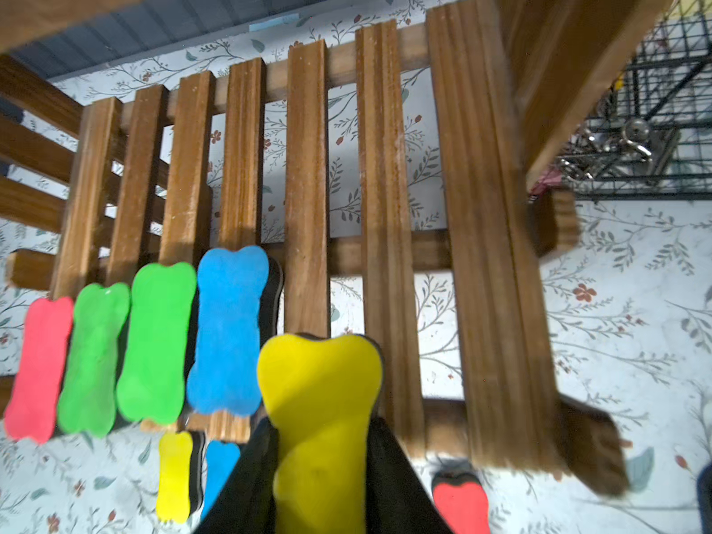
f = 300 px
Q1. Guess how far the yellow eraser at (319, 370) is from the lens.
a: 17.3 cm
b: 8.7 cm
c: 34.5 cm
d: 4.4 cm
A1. b

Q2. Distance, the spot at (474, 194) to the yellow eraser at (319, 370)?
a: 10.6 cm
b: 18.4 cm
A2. a

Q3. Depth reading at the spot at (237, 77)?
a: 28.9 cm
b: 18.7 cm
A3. b

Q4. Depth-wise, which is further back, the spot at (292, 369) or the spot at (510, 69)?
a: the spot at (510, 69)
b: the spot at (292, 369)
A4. a

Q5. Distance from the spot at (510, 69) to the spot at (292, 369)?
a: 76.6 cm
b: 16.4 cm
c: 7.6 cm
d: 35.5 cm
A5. b

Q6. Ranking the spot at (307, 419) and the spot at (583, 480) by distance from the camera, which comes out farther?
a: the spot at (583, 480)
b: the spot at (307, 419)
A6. a

